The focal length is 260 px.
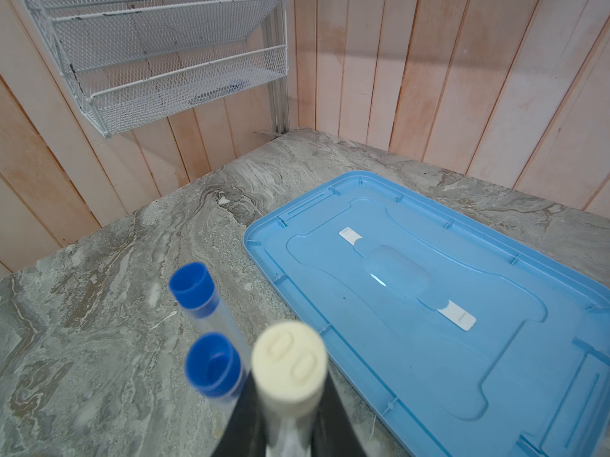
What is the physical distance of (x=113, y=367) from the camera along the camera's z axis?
234 millimetres

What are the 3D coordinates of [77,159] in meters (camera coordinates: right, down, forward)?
(-0.375, -0.107, 0.389)

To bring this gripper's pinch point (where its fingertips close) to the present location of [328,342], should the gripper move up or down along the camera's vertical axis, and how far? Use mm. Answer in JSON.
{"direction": "down", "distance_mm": 51}

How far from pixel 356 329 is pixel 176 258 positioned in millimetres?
243

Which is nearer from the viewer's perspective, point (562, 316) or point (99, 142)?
point (562, 316)

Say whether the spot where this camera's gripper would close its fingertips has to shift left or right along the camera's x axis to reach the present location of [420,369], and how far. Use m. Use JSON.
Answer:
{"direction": "right", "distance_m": 0.105}

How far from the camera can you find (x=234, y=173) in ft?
1.59

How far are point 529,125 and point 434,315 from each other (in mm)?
294

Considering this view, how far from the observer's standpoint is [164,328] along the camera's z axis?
261 mm

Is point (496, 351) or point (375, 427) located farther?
point (496, 351)

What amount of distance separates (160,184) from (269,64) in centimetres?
30.9

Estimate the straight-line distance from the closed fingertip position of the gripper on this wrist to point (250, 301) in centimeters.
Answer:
19.8

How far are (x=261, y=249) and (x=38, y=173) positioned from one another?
36.9cm

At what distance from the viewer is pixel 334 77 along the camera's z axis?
51.8 cm

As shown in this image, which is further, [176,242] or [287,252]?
[176,242]

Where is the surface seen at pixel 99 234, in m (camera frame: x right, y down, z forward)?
(-0.319, 0.009, 0.371)

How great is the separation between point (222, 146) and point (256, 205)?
0.25m

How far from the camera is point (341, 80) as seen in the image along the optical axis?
0.51 m

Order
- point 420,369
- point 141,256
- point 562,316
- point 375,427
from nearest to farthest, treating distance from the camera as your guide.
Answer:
point 375,427 < point 420,369 < point 562,316 < point 141,256

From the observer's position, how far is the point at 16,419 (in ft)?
0.67

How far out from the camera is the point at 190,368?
82mm

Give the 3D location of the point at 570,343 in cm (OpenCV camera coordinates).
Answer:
(22.6, 9.2, 23.9)

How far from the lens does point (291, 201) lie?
380mm

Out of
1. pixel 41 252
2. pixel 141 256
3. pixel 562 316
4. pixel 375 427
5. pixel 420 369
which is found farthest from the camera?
pixel 41 252

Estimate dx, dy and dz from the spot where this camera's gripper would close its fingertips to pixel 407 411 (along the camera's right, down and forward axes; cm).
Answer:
(8.7, 8.4, 11.1)

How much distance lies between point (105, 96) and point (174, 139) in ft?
0.71

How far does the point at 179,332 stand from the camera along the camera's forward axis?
0.26m
